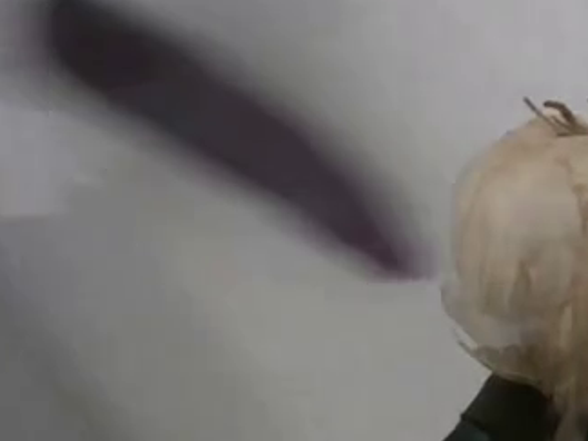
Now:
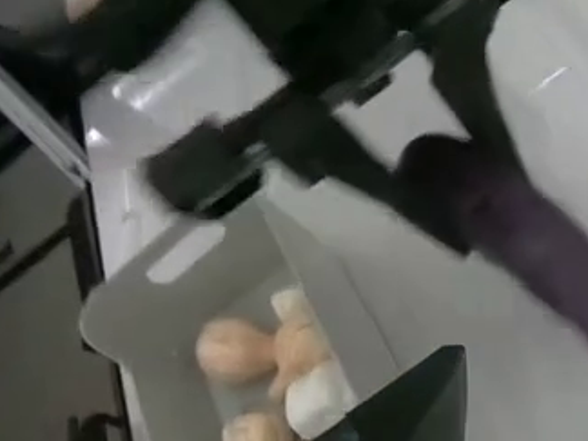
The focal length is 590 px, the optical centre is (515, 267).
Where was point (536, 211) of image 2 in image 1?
moved
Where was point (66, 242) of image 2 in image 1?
out of view
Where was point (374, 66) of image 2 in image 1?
moved
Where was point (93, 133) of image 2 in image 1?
out of view
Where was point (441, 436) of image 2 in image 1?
on the gripper
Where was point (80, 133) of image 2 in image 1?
out of view
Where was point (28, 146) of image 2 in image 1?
out of view
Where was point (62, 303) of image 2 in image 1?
out of view
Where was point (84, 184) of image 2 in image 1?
out of view
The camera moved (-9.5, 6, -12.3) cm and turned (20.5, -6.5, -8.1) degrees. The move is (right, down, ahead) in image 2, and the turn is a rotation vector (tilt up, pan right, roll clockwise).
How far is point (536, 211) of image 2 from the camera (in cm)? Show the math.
In image 1: it moved, so can't triangulate
Estimated depth ~ 23.0 cm
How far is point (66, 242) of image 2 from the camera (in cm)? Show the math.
In image 1: out of view, so can't triangulate
Estimated depth ~ 200.4 cm
